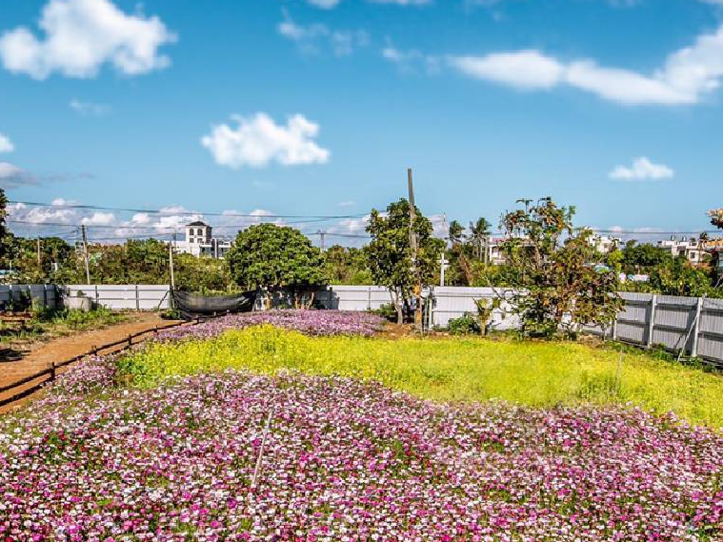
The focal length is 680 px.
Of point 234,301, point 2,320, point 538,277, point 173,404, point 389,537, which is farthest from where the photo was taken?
point 234,301

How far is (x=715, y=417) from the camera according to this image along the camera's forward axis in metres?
12.7

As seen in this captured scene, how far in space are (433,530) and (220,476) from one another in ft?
10.3

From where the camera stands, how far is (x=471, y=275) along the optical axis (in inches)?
1760

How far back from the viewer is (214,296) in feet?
132

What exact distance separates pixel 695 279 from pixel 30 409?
43.3 meters

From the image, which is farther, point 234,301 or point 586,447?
point 234,301

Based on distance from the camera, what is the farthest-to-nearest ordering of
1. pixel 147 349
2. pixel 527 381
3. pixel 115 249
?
pixel 115 249 > pixel 147 349 > pixel 527 381

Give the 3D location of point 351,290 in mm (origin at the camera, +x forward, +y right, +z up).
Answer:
(47556, -826, -1656)

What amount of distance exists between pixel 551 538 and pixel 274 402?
660 cm

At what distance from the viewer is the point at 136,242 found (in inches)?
2700

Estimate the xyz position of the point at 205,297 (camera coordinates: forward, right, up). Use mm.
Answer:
(39798, -9199, -1809)

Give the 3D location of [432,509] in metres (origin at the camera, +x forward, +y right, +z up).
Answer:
(7.67, 0.82, -2.80)

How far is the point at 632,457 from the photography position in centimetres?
979

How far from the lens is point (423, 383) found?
611 inches

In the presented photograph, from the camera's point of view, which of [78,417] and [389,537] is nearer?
[389,537]

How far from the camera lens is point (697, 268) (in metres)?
56.3

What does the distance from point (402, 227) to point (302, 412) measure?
26558 millimetres

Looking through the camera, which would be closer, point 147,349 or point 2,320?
point 147,349

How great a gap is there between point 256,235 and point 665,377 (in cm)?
2942

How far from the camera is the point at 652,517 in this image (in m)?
7.69

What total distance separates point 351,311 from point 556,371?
24.5 metres

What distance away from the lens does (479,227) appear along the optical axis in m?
65.3
